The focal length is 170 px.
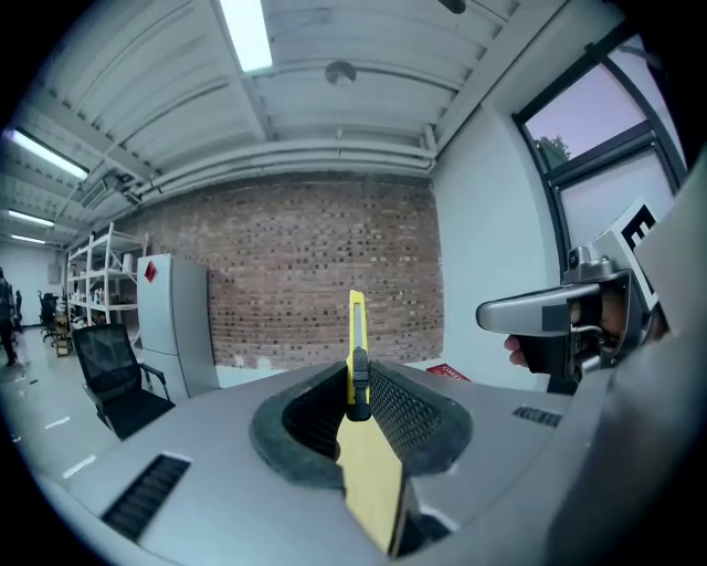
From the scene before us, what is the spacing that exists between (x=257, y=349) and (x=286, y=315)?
492 mm

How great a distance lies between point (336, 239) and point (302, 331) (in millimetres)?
975

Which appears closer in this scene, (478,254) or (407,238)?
(478,254)

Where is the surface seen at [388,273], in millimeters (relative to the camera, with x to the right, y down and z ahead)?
(331, -79, 1688)

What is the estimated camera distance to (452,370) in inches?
42.39

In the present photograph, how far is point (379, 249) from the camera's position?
66.33 inches

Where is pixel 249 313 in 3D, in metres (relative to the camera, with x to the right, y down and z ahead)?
(-1.078, 0.325, 1.503)

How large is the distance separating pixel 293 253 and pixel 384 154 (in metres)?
1.34

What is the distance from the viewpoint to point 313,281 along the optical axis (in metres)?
1.60

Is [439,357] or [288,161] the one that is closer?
[288,161]

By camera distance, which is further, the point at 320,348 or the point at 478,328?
the point at 320,348

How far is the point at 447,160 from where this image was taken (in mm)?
1416

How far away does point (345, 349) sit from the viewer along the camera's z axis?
5.285ft

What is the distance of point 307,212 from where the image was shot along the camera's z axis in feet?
5.28

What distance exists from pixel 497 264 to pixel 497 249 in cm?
11.6

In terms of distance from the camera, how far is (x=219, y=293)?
4.798 ft

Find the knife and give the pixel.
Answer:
[356, 354]

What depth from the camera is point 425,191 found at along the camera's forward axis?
1771mm
